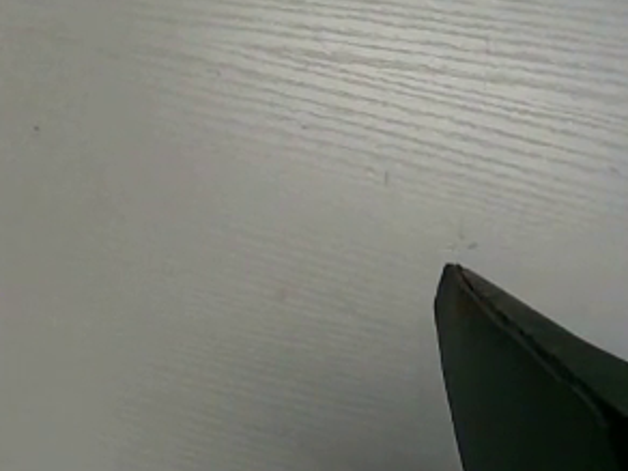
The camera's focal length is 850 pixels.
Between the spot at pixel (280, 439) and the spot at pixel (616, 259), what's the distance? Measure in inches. 5.6
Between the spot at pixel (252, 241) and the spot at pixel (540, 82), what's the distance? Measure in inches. 4.9
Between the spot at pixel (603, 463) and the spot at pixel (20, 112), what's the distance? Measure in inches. 12.5
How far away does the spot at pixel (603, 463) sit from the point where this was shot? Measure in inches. 3.4
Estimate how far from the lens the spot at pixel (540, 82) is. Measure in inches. 12.4
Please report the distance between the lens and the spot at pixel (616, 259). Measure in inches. 12.3
